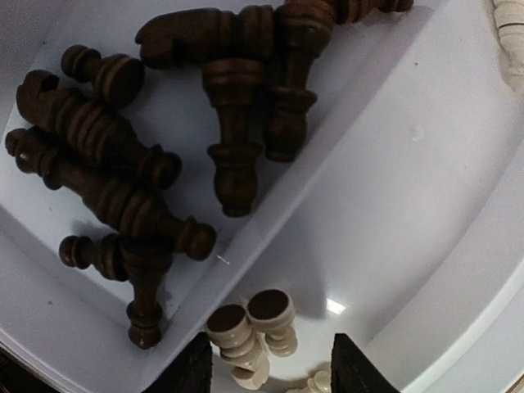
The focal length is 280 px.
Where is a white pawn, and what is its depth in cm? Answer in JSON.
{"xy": [270, 310], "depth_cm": 8.5}
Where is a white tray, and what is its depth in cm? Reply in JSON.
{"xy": [64, 321], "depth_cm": 7.8}
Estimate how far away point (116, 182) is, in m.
0.069
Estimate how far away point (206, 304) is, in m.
0.078
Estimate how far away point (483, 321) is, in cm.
11.6
